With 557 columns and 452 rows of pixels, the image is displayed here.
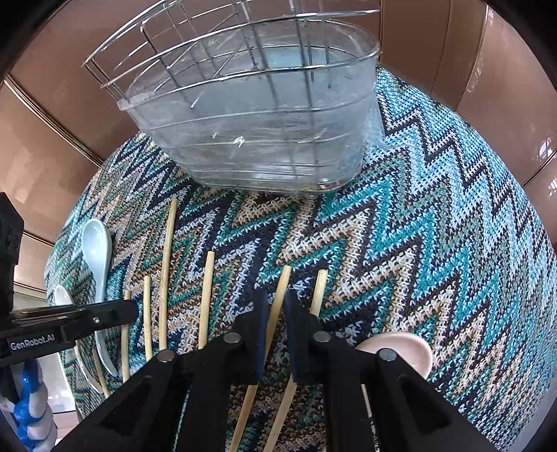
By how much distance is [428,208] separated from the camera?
0.399ft

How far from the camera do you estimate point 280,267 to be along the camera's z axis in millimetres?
130

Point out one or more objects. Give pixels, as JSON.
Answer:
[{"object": "wire utensil basket", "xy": [251, 114]}]

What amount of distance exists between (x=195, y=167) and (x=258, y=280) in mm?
85

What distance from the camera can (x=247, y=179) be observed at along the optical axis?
0.436 feet

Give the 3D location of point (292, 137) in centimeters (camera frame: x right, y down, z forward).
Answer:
(0.8, -4.7, 8.8)

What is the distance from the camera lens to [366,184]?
0.137 m

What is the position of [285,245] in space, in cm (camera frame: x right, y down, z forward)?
(0.6, 0.2, 13.3)

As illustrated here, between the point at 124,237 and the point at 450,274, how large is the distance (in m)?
0.264

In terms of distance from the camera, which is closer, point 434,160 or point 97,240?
point 434,160

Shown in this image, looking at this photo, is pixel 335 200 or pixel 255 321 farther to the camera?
pixel 335 200

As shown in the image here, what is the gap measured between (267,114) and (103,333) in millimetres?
218

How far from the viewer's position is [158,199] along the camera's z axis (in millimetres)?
168

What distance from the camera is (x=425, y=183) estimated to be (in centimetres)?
12.8

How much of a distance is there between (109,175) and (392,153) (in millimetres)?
307

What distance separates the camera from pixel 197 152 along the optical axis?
0.366ft

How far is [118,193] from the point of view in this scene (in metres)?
0.186

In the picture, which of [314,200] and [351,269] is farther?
[314,200]
